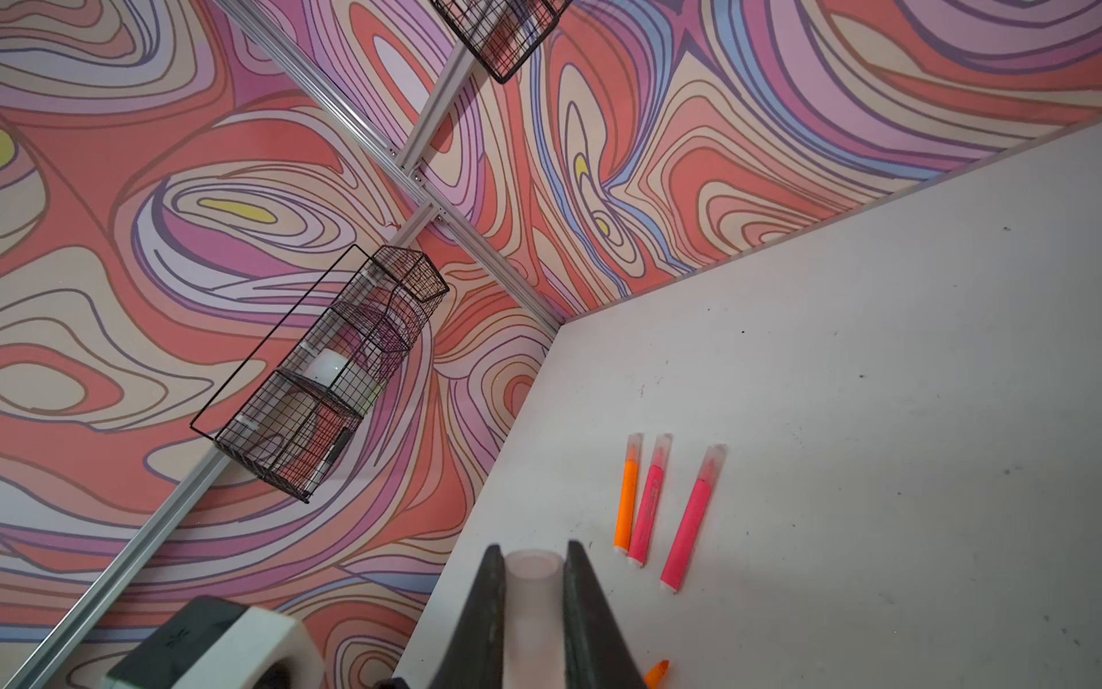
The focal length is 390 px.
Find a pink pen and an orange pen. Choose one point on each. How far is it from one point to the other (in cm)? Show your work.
Pink pen: pixel (679, 558), depth ≈ 35.2 cm
Orange pen: pixel (621, 541), depth ≈ 40.6 cm
Offset in the image plane ≈ 4.2 cm
Depth offset = 40.6 - 35.2 = 5.4 cm
Straight-line distance = √(offset in the image plane² + depth offset²) = √(4.2² + 5.4²) = 6.8 cm
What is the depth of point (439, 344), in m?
0.780
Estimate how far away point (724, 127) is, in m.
0.492
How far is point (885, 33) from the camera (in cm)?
37.4
